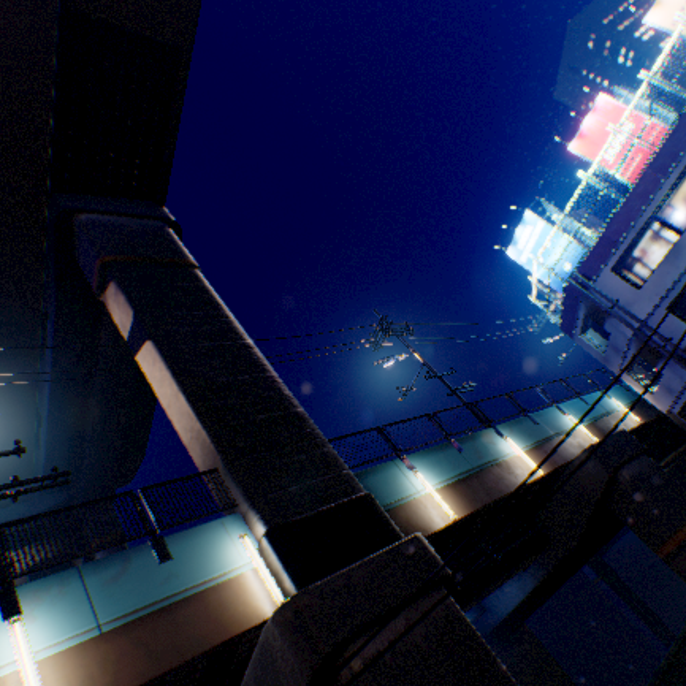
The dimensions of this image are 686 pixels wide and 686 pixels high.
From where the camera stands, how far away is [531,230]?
2649cm

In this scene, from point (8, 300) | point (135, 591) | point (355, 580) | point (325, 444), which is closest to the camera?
point (135, 591)

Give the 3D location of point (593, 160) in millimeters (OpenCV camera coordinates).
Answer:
(12376, -8846, 24191)

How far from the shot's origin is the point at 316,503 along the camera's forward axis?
12.1 m

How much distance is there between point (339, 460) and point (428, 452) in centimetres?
387

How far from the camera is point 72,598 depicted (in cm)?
939

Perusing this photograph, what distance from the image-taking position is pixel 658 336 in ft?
66.5

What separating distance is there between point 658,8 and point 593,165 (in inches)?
274

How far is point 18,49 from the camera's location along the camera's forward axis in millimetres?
15354

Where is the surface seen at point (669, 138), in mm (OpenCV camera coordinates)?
(13534, -8373, 20049)

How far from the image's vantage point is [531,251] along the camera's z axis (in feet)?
87.7

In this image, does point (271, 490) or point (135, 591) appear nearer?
point (135, 591)

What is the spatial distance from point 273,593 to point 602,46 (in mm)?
80972

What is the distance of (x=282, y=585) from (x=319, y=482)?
2699mm

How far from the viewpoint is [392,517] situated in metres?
13.4

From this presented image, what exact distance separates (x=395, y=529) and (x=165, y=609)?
5234mm

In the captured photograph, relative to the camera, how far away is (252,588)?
10554 mm

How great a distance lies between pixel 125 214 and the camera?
20144 millimetres

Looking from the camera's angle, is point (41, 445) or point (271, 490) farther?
point (41, 445)

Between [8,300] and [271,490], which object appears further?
[8,300]

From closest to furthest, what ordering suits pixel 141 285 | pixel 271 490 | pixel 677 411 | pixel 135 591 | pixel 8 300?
pixel 135 591
pixel 271 490
pixel 141 285
pixel 8 300
pixel 677 411

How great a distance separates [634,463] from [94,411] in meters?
22.6

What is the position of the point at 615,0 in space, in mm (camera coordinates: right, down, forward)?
(35982, -44443, 65714)
